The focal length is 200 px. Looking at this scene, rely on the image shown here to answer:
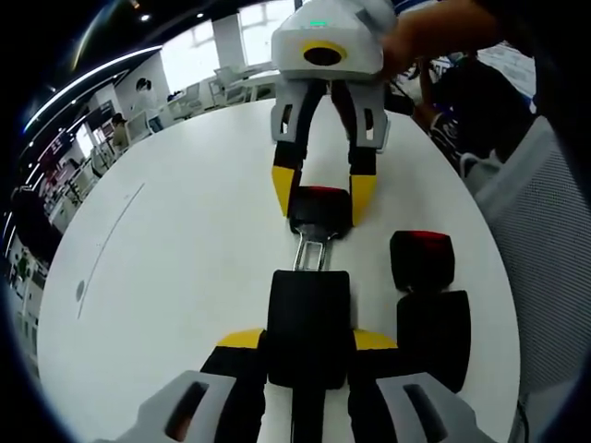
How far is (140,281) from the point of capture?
16.6cm

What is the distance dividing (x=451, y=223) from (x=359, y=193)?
0.13m

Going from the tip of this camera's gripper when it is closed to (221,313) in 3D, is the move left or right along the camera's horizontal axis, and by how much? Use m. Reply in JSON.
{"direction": "left", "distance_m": 0.075}

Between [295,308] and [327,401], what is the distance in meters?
0.08

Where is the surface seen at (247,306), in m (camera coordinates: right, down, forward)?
(-0.048, 0.058, 0.149)

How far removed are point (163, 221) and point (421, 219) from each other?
1.060 ft

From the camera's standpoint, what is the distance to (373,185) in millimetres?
156

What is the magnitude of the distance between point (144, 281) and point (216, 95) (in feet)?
11.37

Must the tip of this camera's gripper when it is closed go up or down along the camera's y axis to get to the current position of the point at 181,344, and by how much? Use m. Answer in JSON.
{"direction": "down", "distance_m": 0.037}

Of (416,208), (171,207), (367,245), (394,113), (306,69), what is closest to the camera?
(306,69)

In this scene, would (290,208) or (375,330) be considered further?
(290,208)

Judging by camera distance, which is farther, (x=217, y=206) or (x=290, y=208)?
(x=217, y=206)

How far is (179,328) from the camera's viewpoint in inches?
5.41

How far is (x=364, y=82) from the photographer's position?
11.8 cm

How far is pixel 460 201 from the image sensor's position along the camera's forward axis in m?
0.20

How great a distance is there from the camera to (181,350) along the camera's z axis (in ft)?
0.41

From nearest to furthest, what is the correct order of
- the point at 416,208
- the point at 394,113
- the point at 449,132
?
the point at 416,208 < the point at 394,113 < the point at 449,132

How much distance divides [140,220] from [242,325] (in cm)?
24.6

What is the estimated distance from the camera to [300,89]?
13.4 centimetres

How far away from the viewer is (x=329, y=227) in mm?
167

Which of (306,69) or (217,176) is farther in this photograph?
(217,176)

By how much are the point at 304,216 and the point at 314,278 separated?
6.6cm

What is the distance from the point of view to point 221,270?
17.1cm

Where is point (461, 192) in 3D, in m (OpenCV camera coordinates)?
(0.226, -0.064, 0.212)

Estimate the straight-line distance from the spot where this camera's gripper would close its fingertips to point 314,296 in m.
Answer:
0.02

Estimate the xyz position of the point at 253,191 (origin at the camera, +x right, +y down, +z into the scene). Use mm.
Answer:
(-64, -56, 232)

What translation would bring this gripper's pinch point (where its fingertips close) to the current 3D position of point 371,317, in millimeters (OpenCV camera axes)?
(48, 4, 22)
